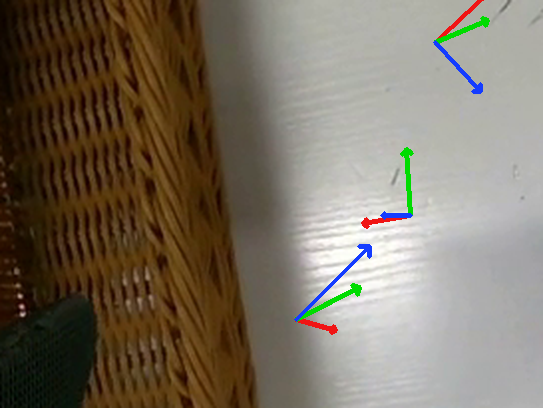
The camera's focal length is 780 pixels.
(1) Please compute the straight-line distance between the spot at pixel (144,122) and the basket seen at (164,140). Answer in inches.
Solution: 0.5 in
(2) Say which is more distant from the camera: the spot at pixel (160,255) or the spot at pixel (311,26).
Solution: the spot at pixel (311,26)
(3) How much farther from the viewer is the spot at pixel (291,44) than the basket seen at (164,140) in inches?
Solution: 2.0 in
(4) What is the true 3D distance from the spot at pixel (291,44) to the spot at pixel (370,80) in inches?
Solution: 1.5 in
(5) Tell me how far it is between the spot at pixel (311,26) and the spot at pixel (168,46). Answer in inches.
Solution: 2.3 in
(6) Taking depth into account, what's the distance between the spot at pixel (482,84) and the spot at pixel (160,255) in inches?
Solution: 5.4 in
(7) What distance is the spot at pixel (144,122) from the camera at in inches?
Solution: 11.1 in
